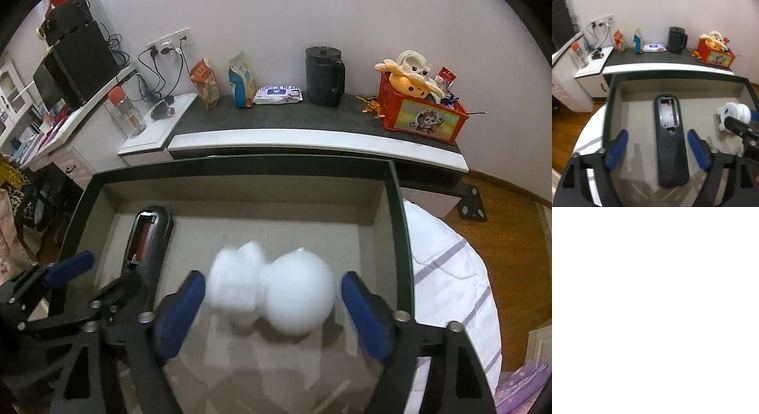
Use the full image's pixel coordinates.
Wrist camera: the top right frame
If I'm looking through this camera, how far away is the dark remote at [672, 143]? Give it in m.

0.128

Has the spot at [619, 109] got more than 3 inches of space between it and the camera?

yes

